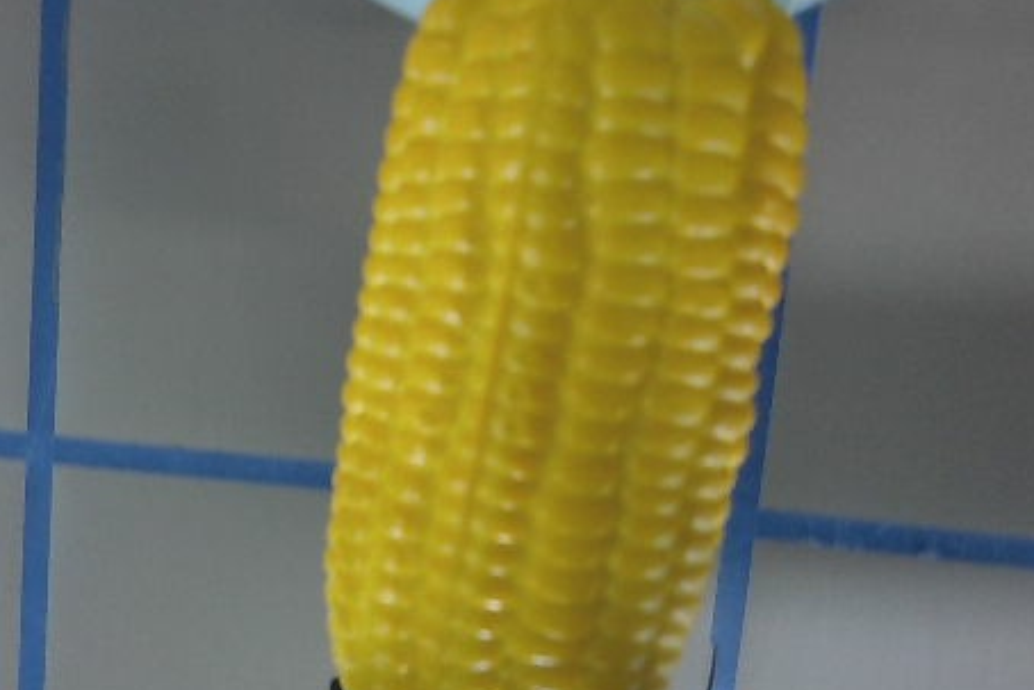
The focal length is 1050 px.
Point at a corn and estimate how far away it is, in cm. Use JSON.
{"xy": [595, 169], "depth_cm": 10.9}
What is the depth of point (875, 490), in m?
0.33
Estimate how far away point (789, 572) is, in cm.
33.9
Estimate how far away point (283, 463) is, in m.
0.35
